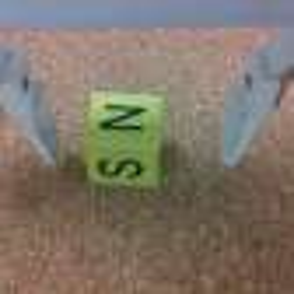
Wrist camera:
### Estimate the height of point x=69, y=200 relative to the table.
Point x=69, y=200 is 0.0 centimeters above the table.

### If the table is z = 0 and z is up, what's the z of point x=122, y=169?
Measured up from the table, point x=122, y=169 is at 1.6 centimeters.

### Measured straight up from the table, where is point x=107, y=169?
Relative to the table, the height of point x=107, y=169 is 1.5 centimeters.

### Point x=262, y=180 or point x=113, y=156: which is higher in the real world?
The one that's higher is point x=113, y=156.

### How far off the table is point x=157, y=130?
Relative to the table, the height of point x=157, y=130 is 3.5 centimeters.

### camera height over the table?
The lens's height over the table is 16.4 centimeters.

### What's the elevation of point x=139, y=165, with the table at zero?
Relative to the table, the height of point x=139, y=165 is 2.0 centimeters.

